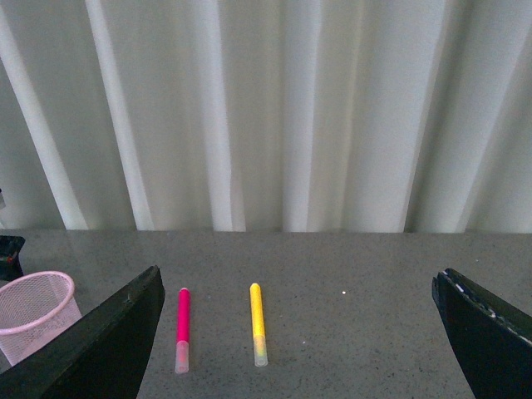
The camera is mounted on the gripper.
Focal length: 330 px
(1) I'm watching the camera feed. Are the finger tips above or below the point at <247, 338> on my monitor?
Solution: Above.
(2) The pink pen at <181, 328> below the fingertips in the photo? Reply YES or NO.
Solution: YES.
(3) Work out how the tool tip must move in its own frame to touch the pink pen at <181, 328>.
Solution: Left 118 mm, down 285 mm, forward 213 mm.
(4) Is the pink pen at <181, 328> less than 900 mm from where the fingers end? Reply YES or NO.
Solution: YES.
